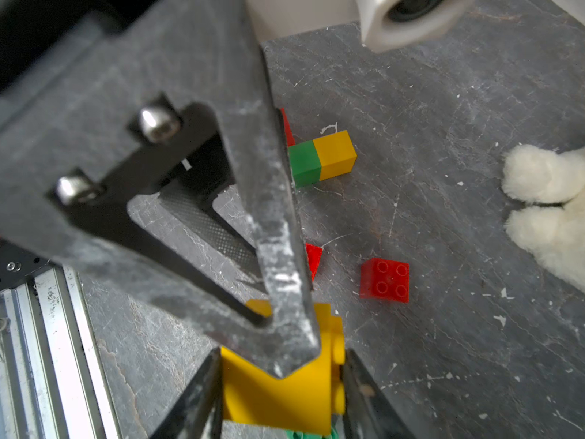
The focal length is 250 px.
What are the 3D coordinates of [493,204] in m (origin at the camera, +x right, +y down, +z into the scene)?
(0.218, -0.015, 0.271)

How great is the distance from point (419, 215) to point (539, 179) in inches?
3.88

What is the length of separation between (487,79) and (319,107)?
219 mm

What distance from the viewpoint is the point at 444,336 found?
0.769 ft

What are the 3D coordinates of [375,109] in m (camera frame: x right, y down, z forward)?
(0.103, -0.128, 0.309)

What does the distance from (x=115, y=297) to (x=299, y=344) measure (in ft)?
0.862

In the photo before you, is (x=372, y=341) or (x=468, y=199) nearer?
(x=372, y=341)

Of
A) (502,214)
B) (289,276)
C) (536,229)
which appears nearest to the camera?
(289,276)

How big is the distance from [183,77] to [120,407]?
287mm

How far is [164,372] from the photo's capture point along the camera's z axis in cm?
22.7

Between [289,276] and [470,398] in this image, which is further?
[470,398]

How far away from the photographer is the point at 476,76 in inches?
12.70

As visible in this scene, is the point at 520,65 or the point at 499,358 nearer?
the point at 499,358

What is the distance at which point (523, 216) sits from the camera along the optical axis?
0.242m

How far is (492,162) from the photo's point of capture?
286 millimetres

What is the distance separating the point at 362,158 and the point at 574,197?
18.6 cm

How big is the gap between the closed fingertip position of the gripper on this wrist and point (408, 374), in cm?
18.7

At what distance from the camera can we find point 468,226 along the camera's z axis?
10.40 inches

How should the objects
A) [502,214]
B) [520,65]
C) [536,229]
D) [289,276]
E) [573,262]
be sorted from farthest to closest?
1. [520,65]
2. [502,214]
3. [536,229]
4. [573,262]
5. [289,276]

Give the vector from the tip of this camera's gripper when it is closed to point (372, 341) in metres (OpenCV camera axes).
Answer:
(0.077, 0.057, 0.139)

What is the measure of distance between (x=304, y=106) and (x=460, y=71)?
0.209m

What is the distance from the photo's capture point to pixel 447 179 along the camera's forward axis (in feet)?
0.919

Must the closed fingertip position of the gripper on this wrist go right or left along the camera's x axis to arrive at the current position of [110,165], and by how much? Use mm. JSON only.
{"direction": "left", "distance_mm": 35}

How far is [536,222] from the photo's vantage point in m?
0.234

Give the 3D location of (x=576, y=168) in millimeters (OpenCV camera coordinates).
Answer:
(251, -42, 224)

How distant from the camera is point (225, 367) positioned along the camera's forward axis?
8.5 centimetres

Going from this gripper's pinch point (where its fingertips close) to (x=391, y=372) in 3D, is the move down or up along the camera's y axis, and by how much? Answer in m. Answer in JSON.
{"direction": "down", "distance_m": 0.079}
